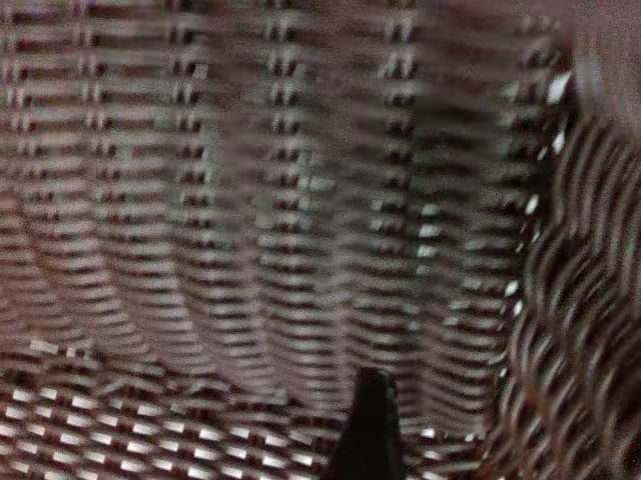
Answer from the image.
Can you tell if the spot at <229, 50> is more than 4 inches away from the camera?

yes

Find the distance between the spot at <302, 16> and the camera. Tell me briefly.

5.2 inches from the camera.

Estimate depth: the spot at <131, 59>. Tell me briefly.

Roughly 5.9 inches.

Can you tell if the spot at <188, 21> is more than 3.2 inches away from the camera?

yes

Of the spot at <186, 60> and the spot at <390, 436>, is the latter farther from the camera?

no

